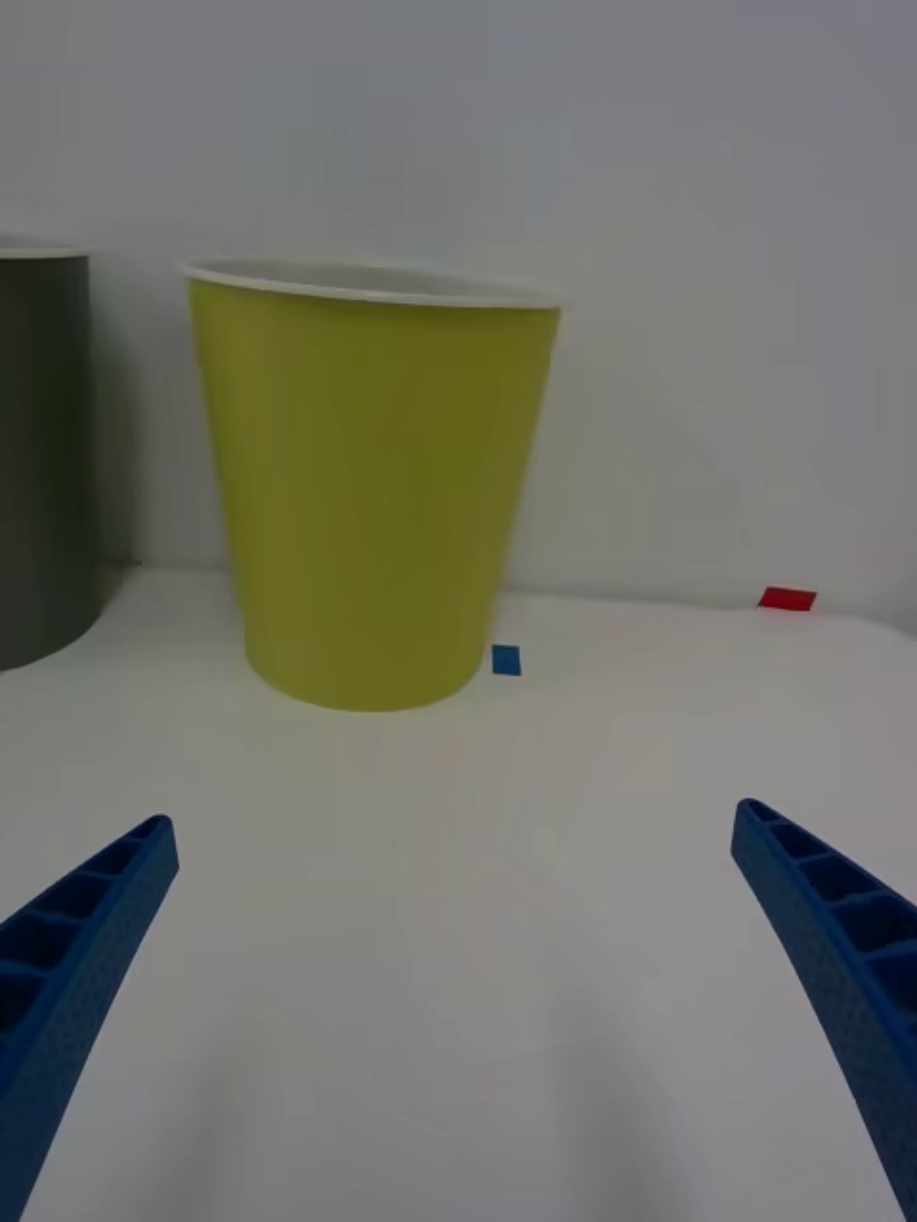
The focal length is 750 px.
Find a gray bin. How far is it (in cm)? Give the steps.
Location: (48, 583)
Endpoints: (49, 247), (49, 652)
Apparent size = 652 - 247 = 405 px
Actual size ≈ 23.2 cm
Depth = focal length × actual size / apparent size = 750 × 23.2 / 405 = 43.0 cm
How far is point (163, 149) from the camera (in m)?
0.45
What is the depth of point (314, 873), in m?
0.33
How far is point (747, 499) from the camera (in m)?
0.57
